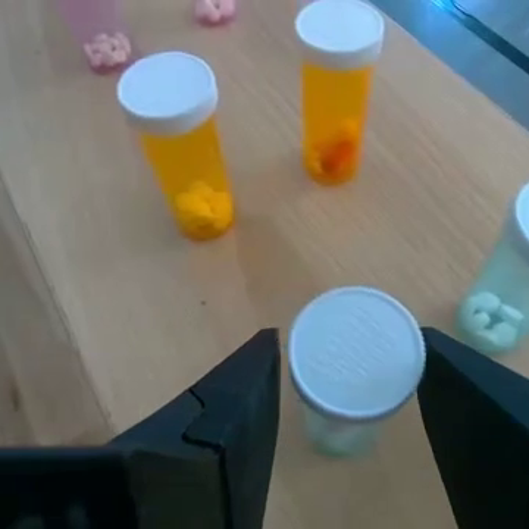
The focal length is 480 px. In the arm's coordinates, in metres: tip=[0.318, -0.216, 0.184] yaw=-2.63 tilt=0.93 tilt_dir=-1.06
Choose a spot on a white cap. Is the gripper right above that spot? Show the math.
White cap: pixel (356, 347)
Where the gripper would land: (355, 346)
Offset right in the picture ~ -0.002 m
Offset up in the picture ~ -0.007 m
Picture right, in the arm's axes = (cos(yaw), sin(yaw)) = (cos(-2.63), sin(-2.63)) = (-0.872, -0.490)
Picture up, in the arm's axes = (-sin(yaw), cos(yaw)) = (0.490, -0.872)
Move = offset right * picture right + offset up * picture up = -0.002 * (-0.872, -0.490) + (-0.007) * (0.490, -0.872) = (-0.002, 0.007) m
Target = tip + move = (0.318, -0.216) + (-0.002, 0.007) = (0.316, -0.209) m
Length of the move = sqrt((-0.002)**2 + 0.007**2) = 0.007 m
Lined up (within 0.02 m)? 0.007 < 0.02, so yes
